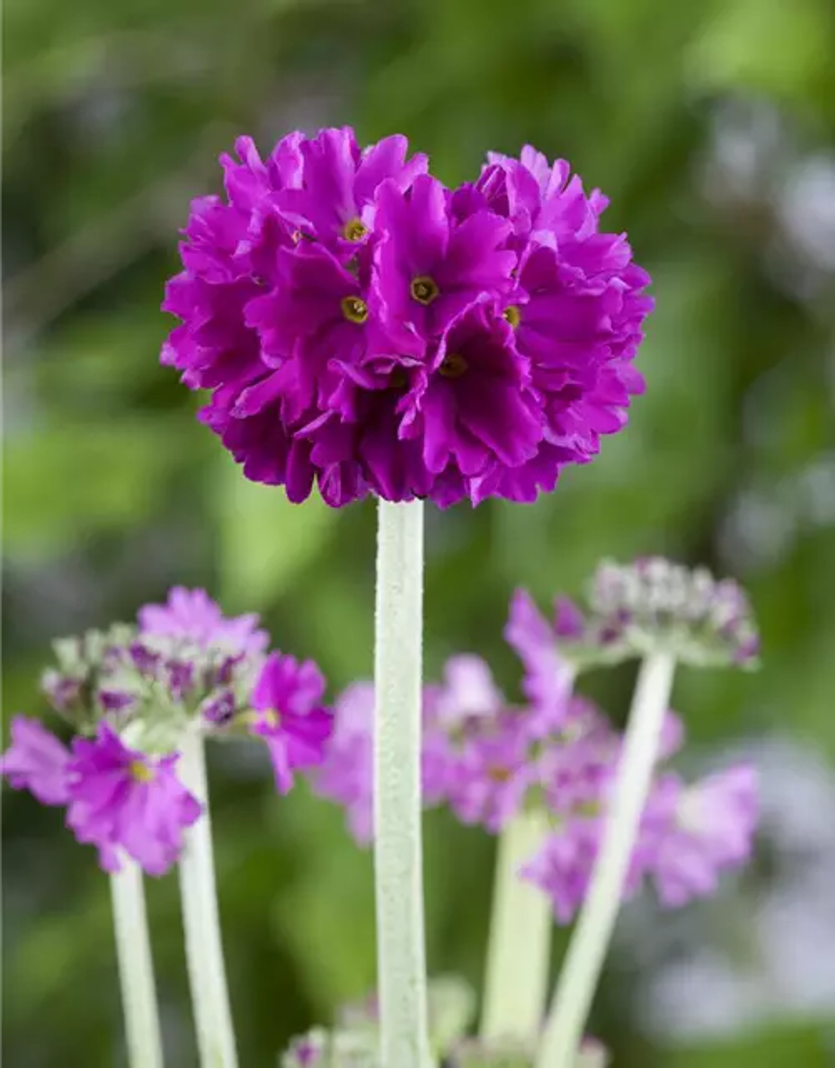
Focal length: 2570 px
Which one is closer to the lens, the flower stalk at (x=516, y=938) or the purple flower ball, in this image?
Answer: the purple flower ball
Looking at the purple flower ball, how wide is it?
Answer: 5.8 centimetres
